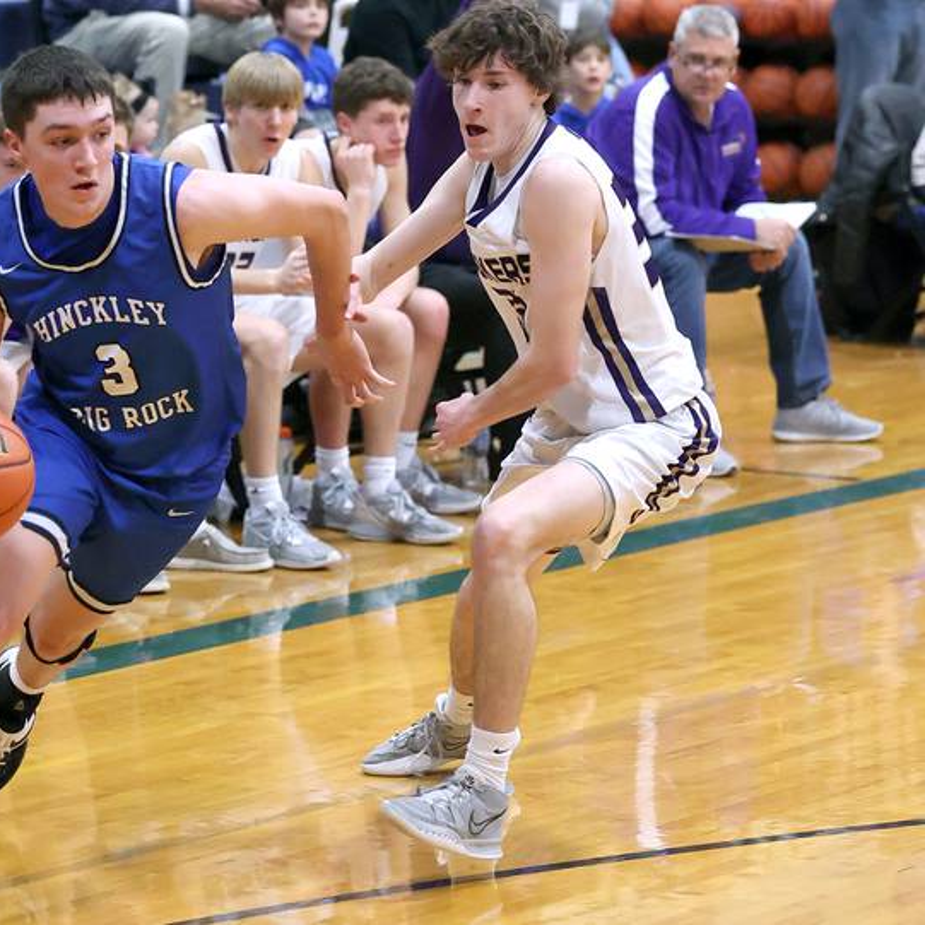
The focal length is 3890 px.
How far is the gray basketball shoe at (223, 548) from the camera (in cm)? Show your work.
Opposite edges: (174, 557), (273, 563)
Physical span across the line of sight ~ 31.6 cm
Span in pixels = sqrt((273 - 174)**2 + (563 - 557)**2) = 99 px
Distance from the camera = focal length * physical span / span in pixels = 3890 * 31.6 / 99 = 1241.7 cm
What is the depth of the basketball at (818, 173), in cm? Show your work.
Opposite edges: (820, 144), (813, 197)
Physical span across the line of sight ~ 30.0 cm
Span in pixels = sqrt((820 - 813)**2 + (197 - 144)**2) = 53 px
Distance from the camera = focal length * physical span / span in pixels = 3890 * 30.0 / 53 = 2201.9 cm
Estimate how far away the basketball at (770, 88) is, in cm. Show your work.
Opposite edges: (742, 86), (796, 86)
Physical span across the line of sight ~ 30.5 cm
Span in pixels = 796 - 742 = 54 px
Distance from the camera = focal length * physical span / span in pixels = 3890 * 30.5 / 54 = 2197.1 cm
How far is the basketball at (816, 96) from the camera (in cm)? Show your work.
Opposite edges: (816, 67), (816, 119)
Physical span across the line of sight ~ 29.1 cm
Span in pixels = 119 - 67 = 52 px
Distance from the camera = focal length * physical span / span in pixels = 3890 * 29.1 / 52 = 2176.9 cm
